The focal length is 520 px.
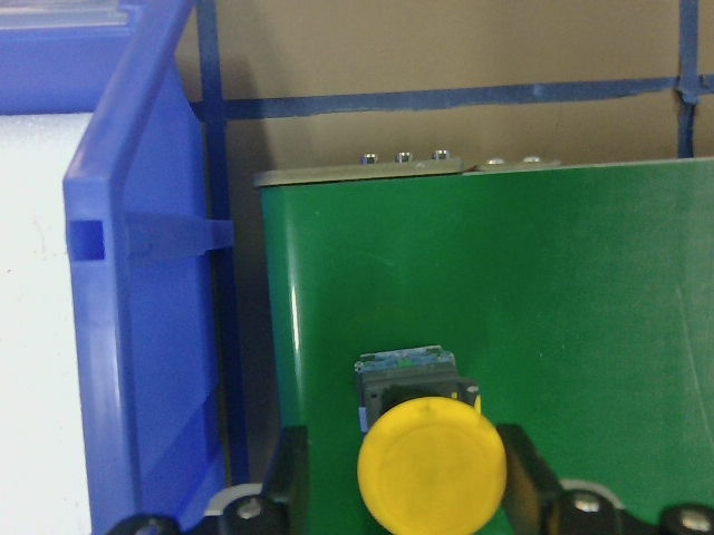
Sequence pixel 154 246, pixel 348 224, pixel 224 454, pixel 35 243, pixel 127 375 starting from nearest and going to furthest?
pixel 127 375 → pixel 154 246 → pixel 348 224 → pixel 35 243 → pixel 224 454

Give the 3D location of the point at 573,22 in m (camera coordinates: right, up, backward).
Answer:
(0.105, 0.121, -0.255)

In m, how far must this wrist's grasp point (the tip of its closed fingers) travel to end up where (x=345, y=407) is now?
0.045

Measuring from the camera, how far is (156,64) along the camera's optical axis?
169 mm

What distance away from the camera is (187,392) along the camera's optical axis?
212mm

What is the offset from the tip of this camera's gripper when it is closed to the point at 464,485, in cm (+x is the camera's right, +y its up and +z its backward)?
(1.6, -0.1, 1.9)

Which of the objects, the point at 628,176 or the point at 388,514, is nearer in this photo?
the point at 388,514

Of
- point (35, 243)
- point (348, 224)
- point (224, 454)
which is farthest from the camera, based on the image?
point (224, 454)

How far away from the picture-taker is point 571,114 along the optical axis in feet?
0.851

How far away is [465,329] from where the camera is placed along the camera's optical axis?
7.86 inches

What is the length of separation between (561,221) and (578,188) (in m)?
0.014

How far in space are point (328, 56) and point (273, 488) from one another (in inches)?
8.05

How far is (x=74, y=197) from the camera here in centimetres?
13.1

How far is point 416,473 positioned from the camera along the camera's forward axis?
0.467ft

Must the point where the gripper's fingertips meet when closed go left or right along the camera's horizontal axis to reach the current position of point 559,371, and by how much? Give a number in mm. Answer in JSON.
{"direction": "right", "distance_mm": 66}

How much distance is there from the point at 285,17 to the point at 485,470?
0.221m

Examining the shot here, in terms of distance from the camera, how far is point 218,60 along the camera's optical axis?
252 millimetres

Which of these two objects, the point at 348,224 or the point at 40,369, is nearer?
the point at 348,224

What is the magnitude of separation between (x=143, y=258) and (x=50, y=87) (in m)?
0.119

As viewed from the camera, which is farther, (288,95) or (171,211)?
(288,95)

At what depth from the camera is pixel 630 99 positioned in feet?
0.852

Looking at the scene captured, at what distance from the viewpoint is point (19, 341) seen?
0.794 feet

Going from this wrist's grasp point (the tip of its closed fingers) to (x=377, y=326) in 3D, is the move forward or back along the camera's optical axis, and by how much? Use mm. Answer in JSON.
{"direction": "forward", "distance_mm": 38}

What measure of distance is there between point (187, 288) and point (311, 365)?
0.207 feet

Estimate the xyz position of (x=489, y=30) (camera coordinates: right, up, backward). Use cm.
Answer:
(6.3, 11.7, -25.5)

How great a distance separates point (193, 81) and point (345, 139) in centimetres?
7.9

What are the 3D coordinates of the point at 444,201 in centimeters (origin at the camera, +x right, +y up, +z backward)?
(3.1, 2.5, -19.5)
